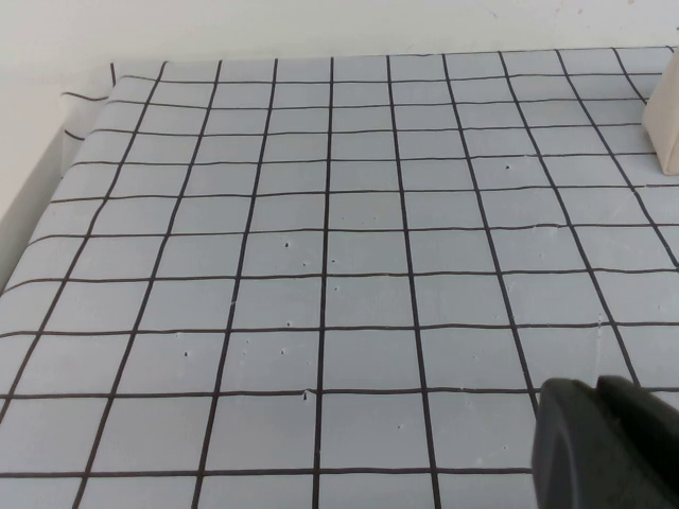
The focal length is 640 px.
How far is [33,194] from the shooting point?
570 millimetres

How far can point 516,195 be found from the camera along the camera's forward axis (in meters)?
0.520

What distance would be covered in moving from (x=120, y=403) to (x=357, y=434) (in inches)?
5.48

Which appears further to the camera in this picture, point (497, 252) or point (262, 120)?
point (262, 120)

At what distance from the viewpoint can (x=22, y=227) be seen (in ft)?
1.790

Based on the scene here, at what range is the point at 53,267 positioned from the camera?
1.532ft

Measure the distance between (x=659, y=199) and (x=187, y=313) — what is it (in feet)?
1.224

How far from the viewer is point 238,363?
397 mm

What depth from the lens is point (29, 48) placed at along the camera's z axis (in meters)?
0.713

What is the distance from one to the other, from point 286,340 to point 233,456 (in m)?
0.085

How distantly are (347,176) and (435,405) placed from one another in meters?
0.242

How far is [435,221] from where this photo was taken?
0.497m

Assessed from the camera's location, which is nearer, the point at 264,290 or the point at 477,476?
the point at 477,476

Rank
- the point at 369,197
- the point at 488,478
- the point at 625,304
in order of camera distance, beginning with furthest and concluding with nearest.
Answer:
the point at 369,197 → the point at 625,304 → the point at 488,478

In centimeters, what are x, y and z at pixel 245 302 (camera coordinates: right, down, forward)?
(-6.1, 2.3, 43.5)

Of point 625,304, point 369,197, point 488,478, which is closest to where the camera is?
point 488,478

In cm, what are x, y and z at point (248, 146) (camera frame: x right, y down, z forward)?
(-7.9, -11.1, 58.7)

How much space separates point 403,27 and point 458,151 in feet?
0.683

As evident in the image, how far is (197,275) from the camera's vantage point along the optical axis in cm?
45.8

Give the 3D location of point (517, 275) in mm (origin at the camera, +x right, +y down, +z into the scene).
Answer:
(126, 4, 449)

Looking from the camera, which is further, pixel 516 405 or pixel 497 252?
pixel 497 252

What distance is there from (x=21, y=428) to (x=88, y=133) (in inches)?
14.55

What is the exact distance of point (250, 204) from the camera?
522 millimetres
